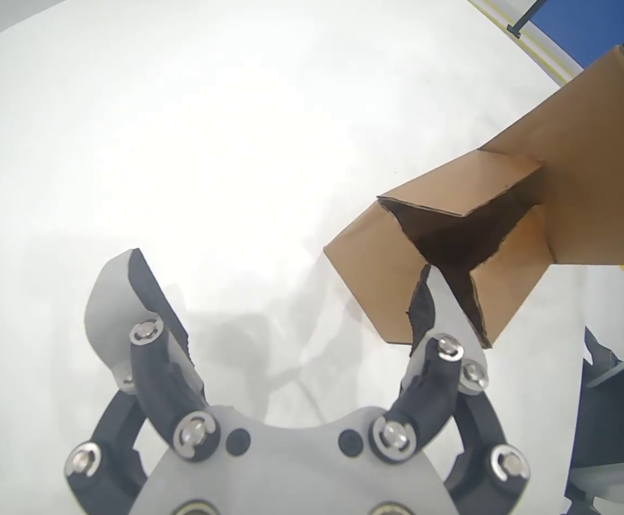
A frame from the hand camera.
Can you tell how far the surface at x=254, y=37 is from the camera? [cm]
Approximately 23.2 cm.
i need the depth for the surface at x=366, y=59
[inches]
11.2 in, roughly.
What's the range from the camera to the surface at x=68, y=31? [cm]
16.6 cm.
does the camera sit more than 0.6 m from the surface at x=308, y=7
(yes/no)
no
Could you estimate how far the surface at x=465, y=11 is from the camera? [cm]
44.8 cm, roughly.
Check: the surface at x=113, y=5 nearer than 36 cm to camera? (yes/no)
yes
